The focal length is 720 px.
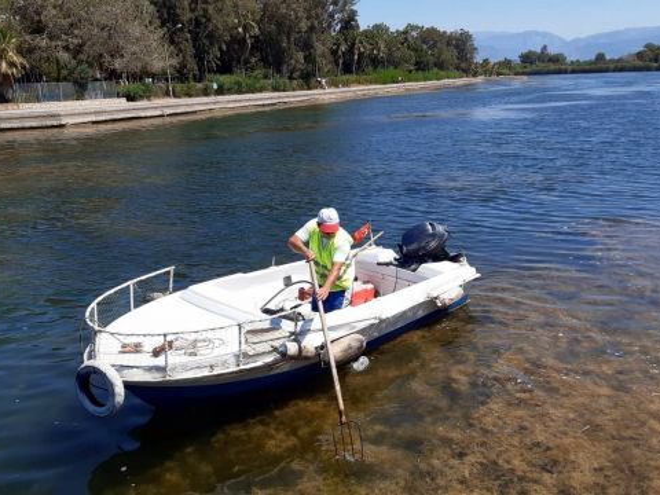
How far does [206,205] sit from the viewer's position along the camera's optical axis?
2274 cm

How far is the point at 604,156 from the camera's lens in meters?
30.5

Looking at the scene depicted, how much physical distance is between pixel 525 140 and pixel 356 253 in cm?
2888

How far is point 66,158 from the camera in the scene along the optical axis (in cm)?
3500

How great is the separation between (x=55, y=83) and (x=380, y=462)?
5895cm

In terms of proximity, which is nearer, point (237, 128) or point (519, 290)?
point (519, 290)

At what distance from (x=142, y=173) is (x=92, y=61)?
37006mm

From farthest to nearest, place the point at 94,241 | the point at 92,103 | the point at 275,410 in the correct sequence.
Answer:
the point at 92,103, the point at 94,241, the point at 275,410

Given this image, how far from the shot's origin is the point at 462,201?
873 inches

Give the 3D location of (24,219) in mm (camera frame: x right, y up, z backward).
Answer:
(-8935, 823, -21225)

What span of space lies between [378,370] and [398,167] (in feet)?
67.6

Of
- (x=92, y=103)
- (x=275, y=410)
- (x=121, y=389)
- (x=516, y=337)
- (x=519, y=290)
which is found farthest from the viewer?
(x=92, y=103)

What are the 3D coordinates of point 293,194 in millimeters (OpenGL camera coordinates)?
(-1232, 1795, -24438)

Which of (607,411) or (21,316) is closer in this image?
(607,411)

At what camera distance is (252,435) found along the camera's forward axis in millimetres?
8678

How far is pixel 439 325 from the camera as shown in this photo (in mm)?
12026

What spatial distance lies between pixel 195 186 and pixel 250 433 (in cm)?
1888

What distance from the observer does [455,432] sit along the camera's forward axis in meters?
8.62

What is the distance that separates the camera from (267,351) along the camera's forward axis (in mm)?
8799

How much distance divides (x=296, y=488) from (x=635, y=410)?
4.46 meters

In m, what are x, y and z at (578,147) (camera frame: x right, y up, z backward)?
(11.66, 4.68, -33.57)

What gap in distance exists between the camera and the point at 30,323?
481 inches

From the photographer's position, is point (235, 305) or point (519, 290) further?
point (519, 290)
